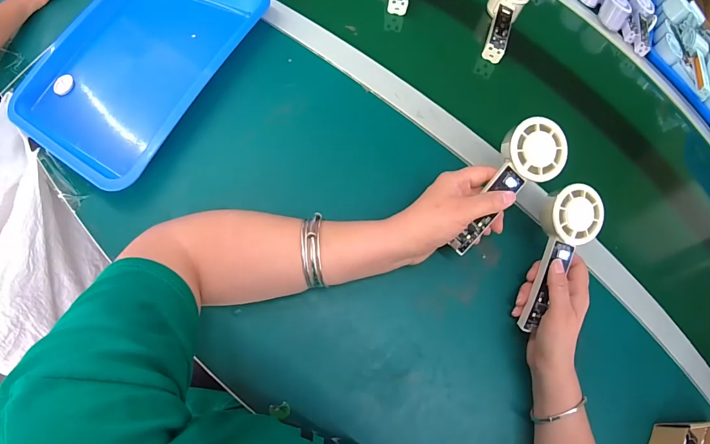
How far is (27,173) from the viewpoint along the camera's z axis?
377 millimetres

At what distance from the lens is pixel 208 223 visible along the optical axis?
32.3 cm

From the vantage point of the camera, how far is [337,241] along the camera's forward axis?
345 mm

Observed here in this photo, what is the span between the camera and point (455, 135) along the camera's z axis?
17.96 inches

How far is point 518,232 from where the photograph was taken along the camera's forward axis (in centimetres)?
42.5

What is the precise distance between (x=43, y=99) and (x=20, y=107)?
0.131 ft

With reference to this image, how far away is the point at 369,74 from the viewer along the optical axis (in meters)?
0.467

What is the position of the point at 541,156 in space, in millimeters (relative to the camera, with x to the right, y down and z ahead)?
(176, -54, 337)

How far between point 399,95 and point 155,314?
1.208 feet

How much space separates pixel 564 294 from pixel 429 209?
0.527 feet

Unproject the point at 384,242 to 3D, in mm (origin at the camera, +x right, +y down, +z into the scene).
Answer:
(26, 18, 349)

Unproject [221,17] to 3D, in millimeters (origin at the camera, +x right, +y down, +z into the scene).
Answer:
(-176, -276, 464)

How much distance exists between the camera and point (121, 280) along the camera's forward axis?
0.764 ft

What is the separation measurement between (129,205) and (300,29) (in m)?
0.315

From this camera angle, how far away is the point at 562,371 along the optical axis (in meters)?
0.330

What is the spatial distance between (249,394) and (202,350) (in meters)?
0.063

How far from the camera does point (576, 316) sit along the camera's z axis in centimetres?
33.2

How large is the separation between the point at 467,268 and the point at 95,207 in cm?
41.7
